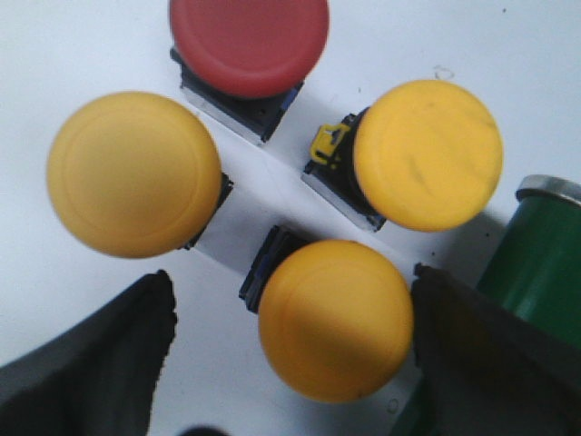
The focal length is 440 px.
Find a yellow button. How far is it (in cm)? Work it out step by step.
Pixel: (133, 176)
Opposite edges: (47, 174), (220, 174)
Apparent size = 220 − 47 = 173 px
True size ≈ 3.8 cm
Distance = focal length × true size / apparent size = 440 × 3.8 / 173 = 9.7 cm
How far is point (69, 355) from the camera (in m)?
0.074
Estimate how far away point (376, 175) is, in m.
0.109
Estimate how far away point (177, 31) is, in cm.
10.4
